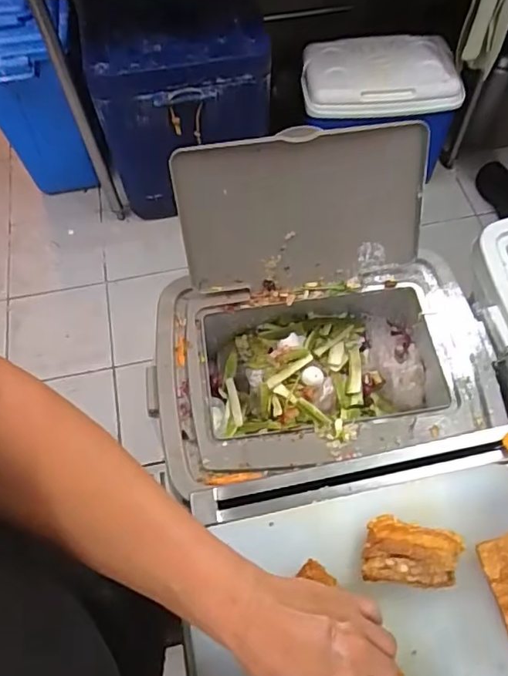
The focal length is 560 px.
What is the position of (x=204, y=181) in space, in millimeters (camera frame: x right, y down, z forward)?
(-69, -218, 774)

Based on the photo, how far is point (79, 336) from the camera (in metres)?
1.658

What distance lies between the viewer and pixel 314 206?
2.676 ft

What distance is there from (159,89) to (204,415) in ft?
3.187

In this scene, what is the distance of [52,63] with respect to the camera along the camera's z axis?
1.473 metres

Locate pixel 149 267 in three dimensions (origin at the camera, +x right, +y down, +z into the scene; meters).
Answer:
(-0.331, -0.226, 1.773)

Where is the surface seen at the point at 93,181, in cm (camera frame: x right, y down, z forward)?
(-52.2, -50.9, 181.5)

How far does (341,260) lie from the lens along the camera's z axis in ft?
2.840

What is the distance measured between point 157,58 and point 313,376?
93.0cm

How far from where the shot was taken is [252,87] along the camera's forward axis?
4.712ft

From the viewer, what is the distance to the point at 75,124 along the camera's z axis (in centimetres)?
160.2

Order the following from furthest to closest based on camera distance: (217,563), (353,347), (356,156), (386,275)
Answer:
(353,347) → (386,275) → (356,156) → (217,563)

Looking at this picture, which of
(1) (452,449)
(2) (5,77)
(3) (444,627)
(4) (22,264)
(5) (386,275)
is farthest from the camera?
(4) (22,264)

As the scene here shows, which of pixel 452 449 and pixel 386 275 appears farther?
pixel 386 275

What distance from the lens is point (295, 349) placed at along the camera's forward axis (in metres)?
0.949

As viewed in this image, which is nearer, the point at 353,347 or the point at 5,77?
the point at 353,347

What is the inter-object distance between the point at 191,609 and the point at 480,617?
0.861 feet

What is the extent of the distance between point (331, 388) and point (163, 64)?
941 millimetres

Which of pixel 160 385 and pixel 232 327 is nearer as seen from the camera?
pixel 160 385

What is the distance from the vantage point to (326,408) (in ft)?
3.066

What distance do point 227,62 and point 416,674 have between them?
136.1 cm

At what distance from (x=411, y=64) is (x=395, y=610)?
155.6 cm

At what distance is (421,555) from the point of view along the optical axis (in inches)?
19.30
